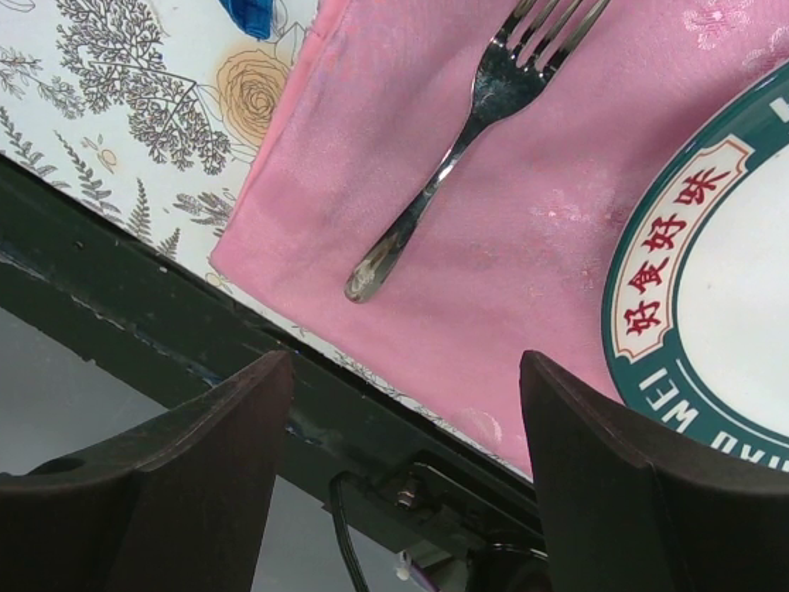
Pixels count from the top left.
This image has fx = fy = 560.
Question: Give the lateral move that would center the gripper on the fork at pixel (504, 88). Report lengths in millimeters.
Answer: Right by 32 mm

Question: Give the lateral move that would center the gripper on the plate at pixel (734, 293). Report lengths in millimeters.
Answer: Right by 115 mm

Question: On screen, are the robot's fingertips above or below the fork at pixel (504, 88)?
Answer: Below

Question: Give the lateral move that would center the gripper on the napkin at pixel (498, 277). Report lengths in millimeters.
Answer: Right by 37 mm

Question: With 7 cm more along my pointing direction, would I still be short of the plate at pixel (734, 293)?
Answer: No

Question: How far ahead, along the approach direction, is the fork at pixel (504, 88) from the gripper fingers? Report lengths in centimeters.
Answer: About 8.4 cm

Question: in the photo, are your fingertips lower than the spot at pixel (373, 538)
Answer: No

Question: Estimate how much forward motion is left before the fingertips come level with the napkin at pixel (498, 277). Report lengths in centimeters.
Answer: About 6.7 cm

